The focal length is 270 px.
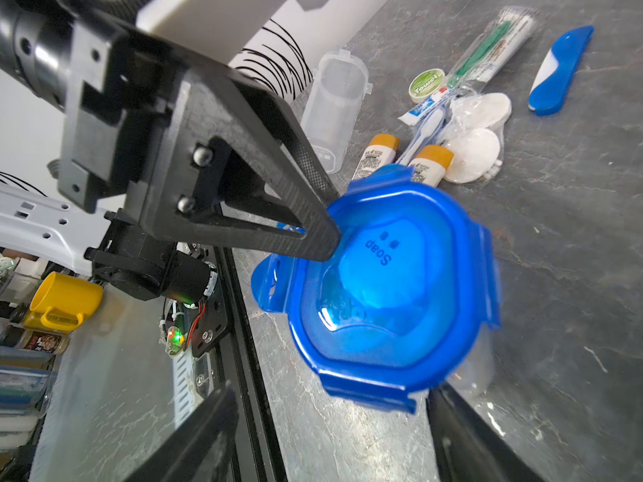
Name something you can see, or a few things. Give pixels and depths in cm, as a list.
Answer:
- round tin (427, 83): 34.4 cm
- green sachet (493, 50): 28.3 cm
- blue toothbrush (560, 70): 24.9 cm
- toothpaste tube (420, 109): 30.9 cm
- blue lid (379, 284): 10.7 cm

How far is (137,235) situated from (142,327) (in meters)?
0.236

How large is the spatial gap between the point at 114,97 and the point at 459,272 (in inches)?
5.06

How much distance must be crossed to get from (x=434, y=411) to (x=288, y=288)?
7.7cm

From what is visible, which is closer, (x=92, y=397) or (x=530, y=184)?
(x=530, y=184)

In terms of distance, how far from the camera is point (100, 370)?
0.513m

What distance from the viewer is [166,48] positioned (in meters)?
0.097

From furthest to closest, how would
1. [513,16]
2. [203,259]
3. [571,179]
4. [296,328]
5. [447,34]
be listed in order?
[203,259]
[447,34]
[513,16]
[571,179]
[296,328]

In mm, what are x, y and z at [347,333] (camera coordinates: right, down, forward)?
(11, 34, 107)

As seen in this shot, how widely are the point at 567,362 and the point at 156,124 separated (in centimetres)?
25.8

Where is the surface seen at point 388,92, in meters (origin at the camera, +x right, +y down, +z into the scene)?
(0.100, -0.206, 0.396)

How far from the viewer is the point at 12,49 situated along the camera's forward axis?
0.118 m

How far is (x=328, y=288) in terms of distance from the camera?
0.121 metres

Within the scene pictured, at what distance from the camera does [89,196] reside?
10.5cm

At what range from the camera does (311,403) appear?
0.845 ft

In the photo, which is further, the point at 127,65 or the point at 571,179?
the point at 571,179

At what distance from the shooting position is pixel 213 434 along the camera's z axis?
7.6cm

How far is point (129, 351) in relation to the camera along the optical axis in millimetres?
485
